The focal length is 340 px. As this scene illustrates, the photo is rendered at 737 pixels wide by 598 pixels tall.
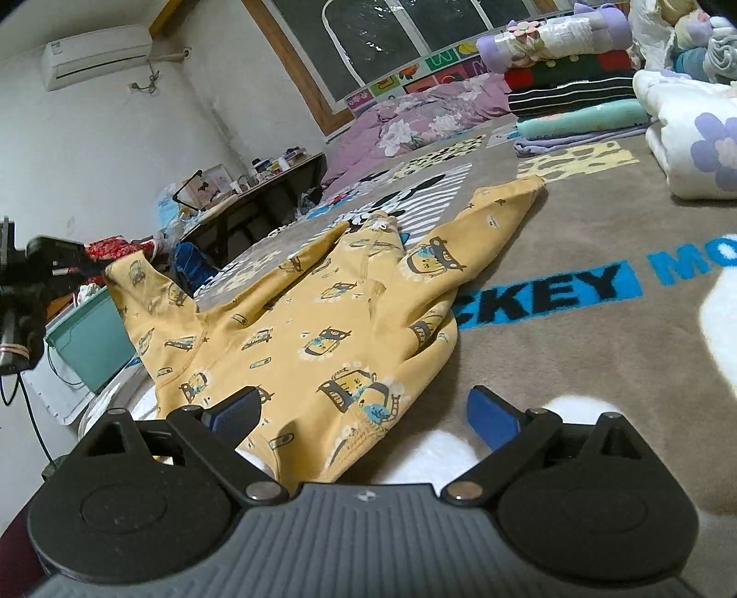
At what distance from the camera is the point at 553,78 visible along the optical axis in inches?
12.52

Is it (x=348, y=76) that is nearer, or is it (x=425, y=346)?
(x=425, y=346)

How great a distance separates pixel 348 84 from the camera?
1.62m

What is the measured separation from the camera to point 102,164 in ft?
4.43

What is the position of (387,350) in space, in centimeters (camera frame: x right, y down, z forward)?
(1.0, 1.8, 15.6)

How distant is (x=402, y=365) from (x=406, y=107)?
1592 mm

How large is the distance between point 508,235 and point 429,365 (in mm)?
129

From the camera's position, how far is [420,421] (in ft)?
0.45

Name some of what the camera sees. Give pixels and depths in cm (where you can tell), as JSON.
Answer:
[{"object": "yellow garment", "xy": [318, 322]}, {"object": "bed", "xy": [576, 368], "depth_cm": 11.5}, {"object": "air conditioner", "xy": [97, 55]}]

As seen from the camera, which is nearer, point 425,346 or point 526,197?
point 425,346

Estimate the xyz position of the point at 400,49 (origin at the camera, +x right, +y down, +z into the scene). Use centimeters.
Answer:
(18.3, -134.8, 138.3)

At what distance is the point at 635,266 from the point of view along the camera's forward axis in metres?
0.13

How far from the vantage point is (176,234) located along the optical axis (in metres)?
1.43

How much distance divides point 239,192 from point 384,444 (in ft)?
6.64

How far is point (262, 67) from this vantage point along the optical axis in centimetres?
168.7

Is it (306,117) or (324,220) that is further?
(306,117)

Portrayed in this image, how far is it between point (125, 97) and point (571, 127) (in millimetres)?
2371

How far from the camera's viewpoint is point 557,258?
0.18 metres
